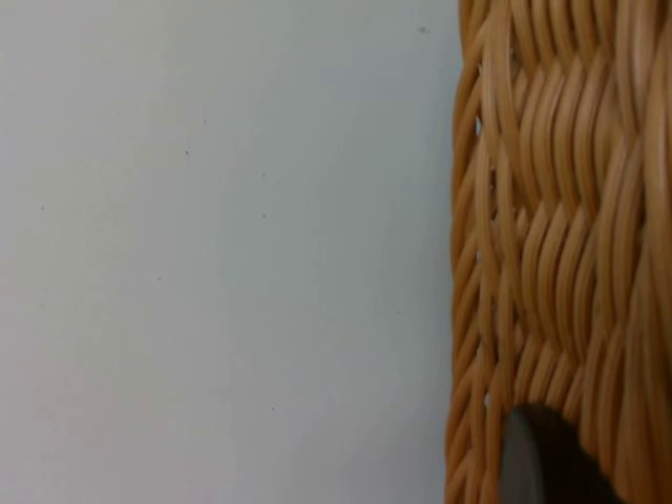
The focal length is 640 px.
Looking at this photo, is the surface at (317, 140) or the surface at (85, 268) farther from where the picture was taken? Answer: the surface at (317, 140)
how far is the surface at (309, 371) from the surface at (305, 411) in real life Answer: 0.016 metres
Need depth of the surface at (305, 411) from the camera. Answer: 0.263 metres
At what distance from the camera does the surface at (221, 327) appear? Answer: 0.243 metres
Quick sanity check: the surface at (309, 371) more than 0.1 metres out from the camera? True or false? Answer: true
whats closer to the camera the surface at (429, 132) or the surface at (197, 349) Answer: the surface at (197, 349)
Checking: how far is the surface at (197, 349) from the surface at (317, 140)? Answer: 0.096 metres
